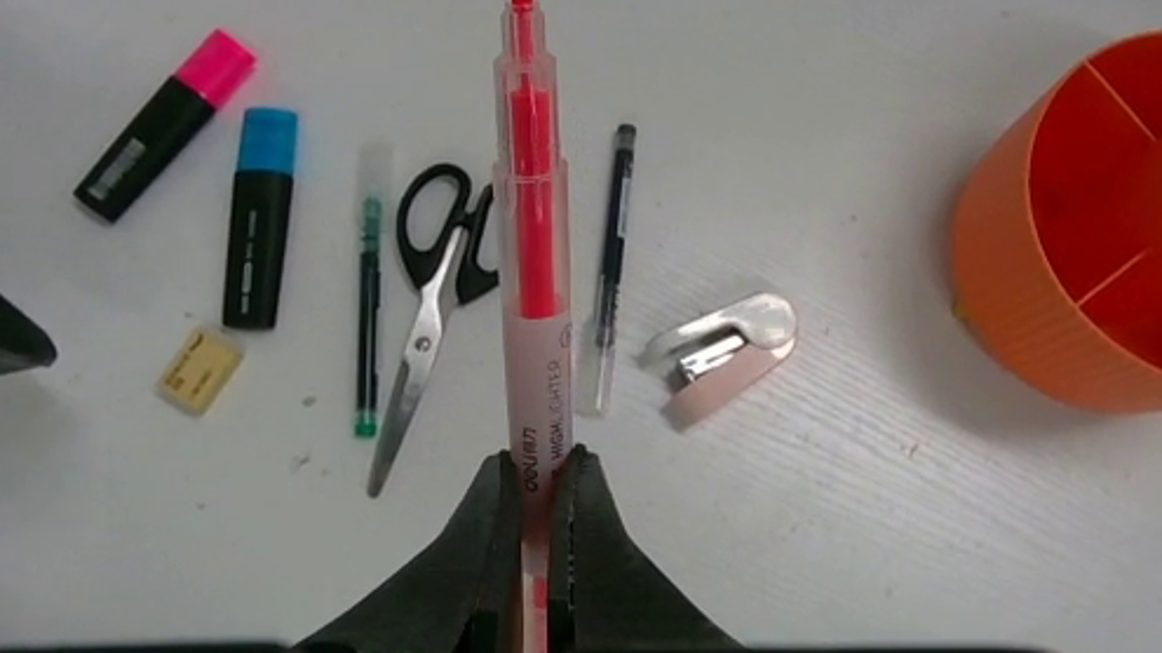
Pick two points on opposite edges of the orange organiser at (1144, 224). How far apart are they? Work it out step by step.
True span ≈ 15.2 cm
Edges: (1139, 36), (1139, 409)
Apparent span = 409 − 36 = 373 px
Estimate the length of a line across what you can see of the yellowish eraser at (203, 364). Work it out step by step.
True span ≈ 3.7 cm
Edges: (176, 406), (223, 335)
Apparent span = √((223 − 176)² + (406 − 335)²) = 85 px
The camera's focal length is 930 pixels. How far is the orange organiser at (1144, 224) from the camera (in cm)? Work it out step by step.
Distance from the camera = focal length × true span ÷ apparent span = 930 × 15.2 ÷ 373 = 37.9 cm
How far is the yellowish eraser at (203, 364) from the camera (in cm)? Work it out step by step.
Distance from the camera = focal length × true span ÷ apparent span = 930 × 3.7 ÷ 85 = 40.5 cm
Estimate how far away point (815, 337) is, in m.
0.436
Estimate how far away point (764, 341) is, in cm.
40.8
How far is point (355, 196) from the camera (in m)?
0.441
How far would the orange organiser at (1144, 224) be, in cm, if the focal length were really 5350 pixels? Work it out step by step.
Distance from the camera = focal length × true span ÷ apparent span = 5350 × 15.2 ÷ 373 = 218.0 cm
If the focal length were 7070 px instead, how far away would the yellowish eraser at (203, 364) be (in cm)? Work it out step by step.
Distance from the camera = focal length × true span ÷ apparent span = 7070 × 3.7 ÷ 85 = 307.8 cm
